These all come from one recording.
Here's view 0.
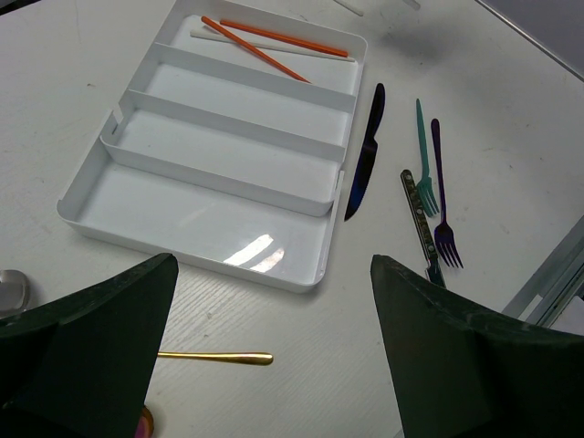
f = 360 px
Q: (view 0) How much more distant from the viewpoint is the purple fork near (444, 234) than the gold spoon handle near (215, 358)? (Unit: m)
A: 0.076 metres.
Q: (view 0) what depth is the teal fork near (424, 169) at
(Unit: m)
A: 0.452 metres.
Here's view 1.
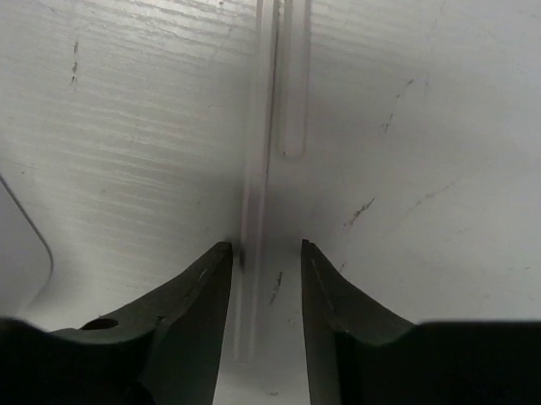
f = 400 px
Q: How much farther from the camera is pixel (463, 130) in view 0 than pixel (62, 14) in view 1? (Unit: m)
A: 0.366 metres.
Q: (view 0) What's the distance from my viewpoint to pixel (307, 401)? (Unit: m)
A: 0.341 metres.
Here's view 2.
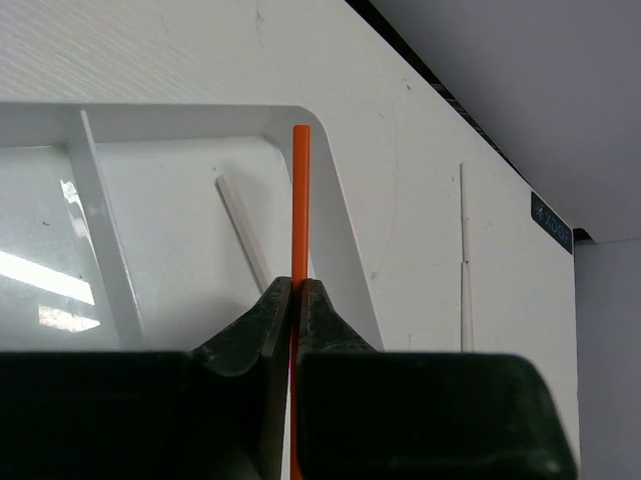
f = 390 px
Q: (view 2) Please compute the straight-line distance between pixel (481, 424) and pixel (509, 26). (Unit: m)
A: 0.369 metres.
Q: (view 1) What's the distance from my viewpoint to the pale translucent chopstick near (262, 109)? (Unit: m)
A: 0.133 metres.
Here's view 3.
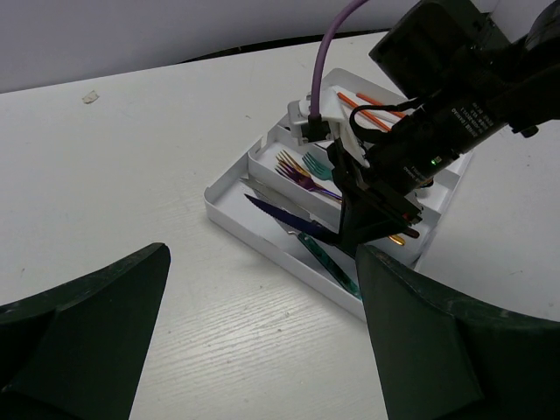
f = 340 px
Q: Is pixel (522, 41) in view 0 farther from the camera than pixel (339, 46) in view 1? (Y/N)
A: Y.
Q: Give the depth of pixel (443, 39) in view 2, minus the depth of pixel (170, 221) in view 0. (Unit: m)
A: -0.054 metres.
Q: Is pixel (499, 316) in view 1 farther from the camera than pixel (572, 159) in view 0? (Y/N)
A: N.
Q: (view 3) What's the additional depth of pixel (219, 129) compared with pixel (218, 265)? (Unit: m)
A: 0.123 metres.
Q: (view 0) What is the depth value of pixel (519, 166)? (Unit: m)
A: 0.475 metres.
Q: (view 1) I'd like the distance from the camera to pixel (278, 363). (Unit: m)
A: 0.172 metres.
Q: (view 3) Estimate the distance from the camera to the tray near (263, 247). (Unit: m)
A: 0.423 metres.
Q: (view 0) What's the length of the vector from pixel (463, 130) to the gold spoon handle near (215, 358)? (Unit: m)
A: 0.427 metres.
